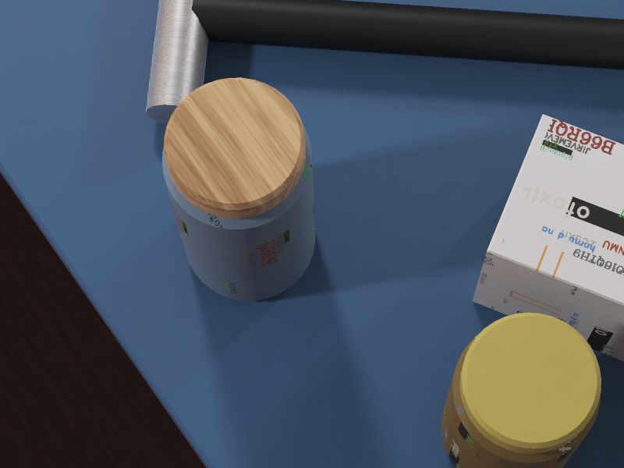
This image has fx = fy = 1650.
Input: What's the range from the camera to the jar @ 521,395 in cm?
Output: 67.7
Input: What's the range from the camera to the surface at 605,358 in cm?
Output: 79.0
Input: What's the range from the camera to the surface at 265,1 in cm?
Output: 82.5
Input: What's the range from the camera to the surface at 471,58 in cm?
Output: 82.8
Input: What's the range from the camera to the surface at 605,398 in cm?
Output: 78.4
Input: What's the range from the camera to the surface at 517,16 in cm?
Output: 82.1
